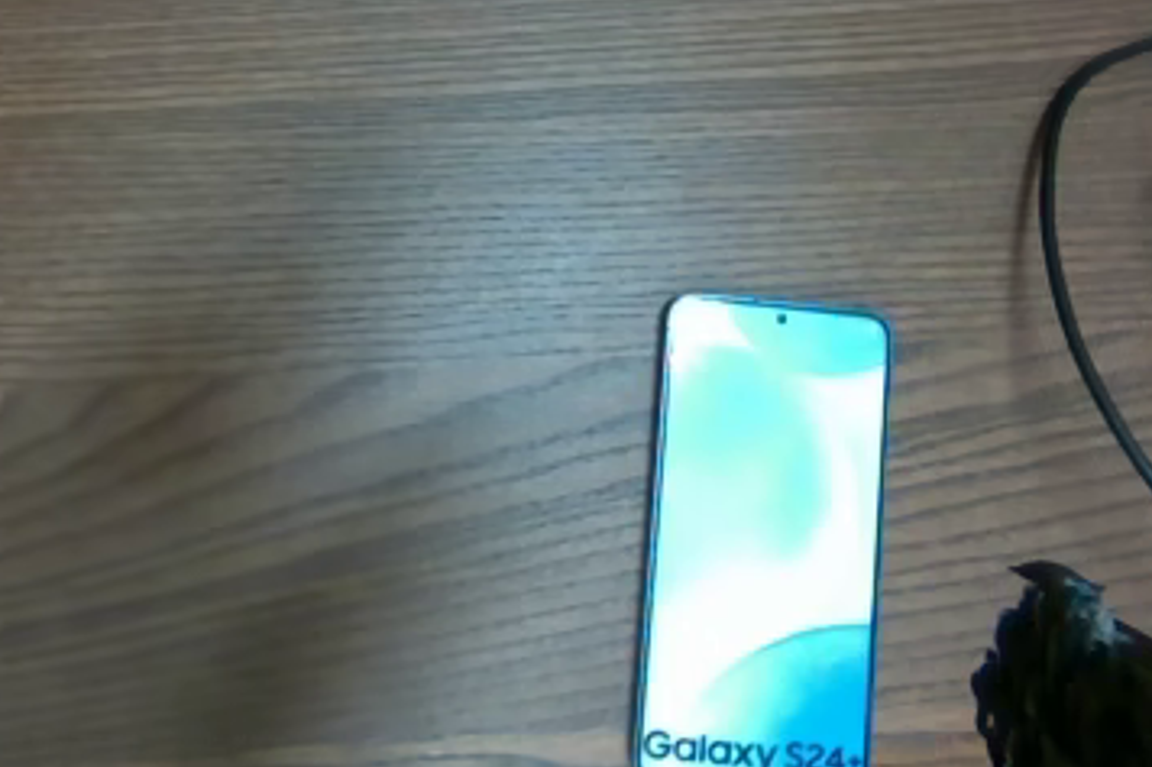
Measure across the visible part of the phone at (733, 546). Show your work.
Actual size: about 7.5 cm
Opposite edges: (648, 541), (877, 556)
Size in the image = sqrt((877 - 648)^2 + (556 - 541)^2) = 229 px
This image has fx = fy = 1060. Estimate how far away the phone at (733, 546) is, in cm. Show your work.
Distance from the camera = focal length * actual size / size in the image = 1060 * 7.5 / 229 = 34.7 cm
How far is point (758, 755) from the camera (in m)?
0.333
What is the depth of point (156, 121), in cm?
35.4
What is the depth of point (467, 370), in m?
0.350
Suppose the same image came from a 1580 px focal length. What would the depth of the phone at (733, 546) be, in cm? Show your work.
Distance from the camera = focal length * actual size / size in the image = 1580 * 7.5 / 229 = 51.7 cm
